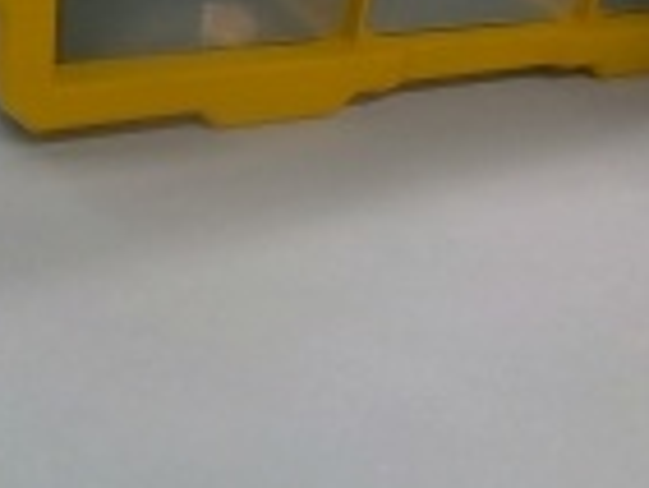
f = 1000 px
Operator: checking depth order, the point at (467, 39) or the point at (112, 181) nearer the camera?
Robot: the point at (112, 181)
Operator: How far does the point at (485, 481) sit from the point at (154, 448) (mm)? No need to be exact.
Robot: ~74 mm
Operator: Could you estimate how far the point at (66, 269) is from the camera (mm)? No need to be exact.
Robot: ~267 mm
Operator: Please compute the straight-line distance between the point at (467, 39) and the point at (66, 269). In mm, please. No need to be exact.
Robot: ~200 mm
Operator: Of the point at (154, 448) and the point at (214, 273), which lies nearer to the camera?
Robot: the point at (154, 448)
